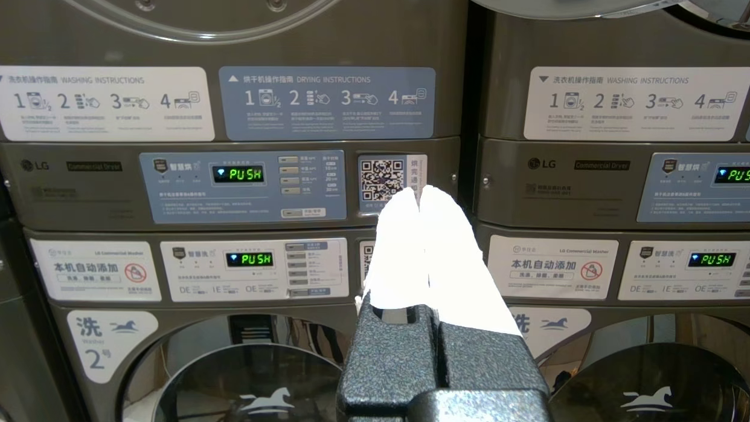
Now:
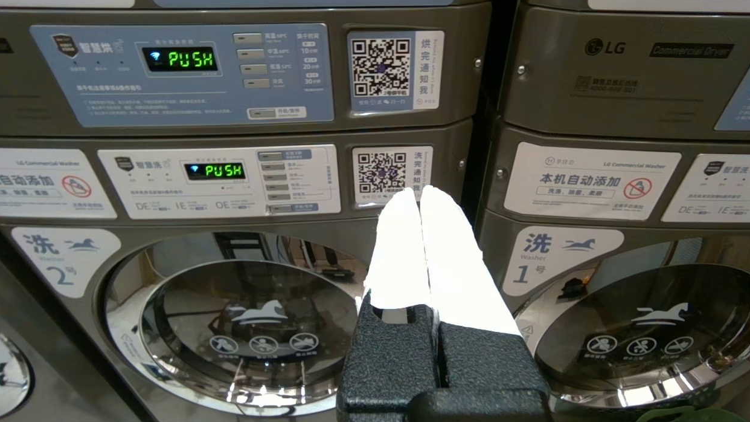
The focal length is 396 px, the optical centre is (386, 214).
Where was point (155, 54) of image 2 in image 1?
[221, 171]
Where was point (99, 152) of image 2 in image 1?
[162, 244]
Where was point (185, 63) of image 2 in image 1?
[241, 176]
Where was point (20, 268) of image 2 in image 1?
[55, 356]
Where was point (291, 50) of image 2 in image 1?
[318, 168]
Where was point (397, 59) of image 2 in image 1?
[393, 174]
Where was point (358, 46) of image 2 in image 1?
[365, 165]
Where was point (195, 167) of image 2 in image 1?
[234, 256]
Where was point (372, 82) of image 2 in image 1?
[376, 190]
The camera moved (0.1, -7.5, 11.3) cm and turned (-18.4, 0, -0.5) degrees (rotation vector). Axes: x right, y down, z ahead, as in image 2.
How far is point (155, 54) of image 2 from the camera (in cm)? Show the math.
In image 1: (221, 171)
Lens distortion: small
With the camera's turn undone = (221, 171) rotated by (18.4, 0, 0.5) degrees = (206, 31)
Parallax in x = 206 - 155 = 51 px
Pixels from centre = 206 - 386 = -180 px
Depth = (focal length * move right - pixels from centre * move ahead) / parallax = (396 * 0.1 - (-180) * 11.3) / 51 = (39.6 - (-2034)) / 51 = 2073.6 / 51 = 40.7 cm
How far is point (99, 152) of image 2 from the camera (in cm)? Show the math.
In image 1: (162, 244)
Lens distortion: small
With the camera's turn undone = (162, 244) rotated by (18.4, 0, 0.5) degrees = (156, 113)
Parallax in x = 156 - 99 = 57 px
Pixels from centre = 156 - 386 = -230 px
Depth = (focal length * move right - pixels from centre * move ahead) / parallax = (396 * 0.1 - (-230) * 11.3) / 57 = (39.6 - (-2599)) / 57 = 2638.6 / 57 = 46.3 cm
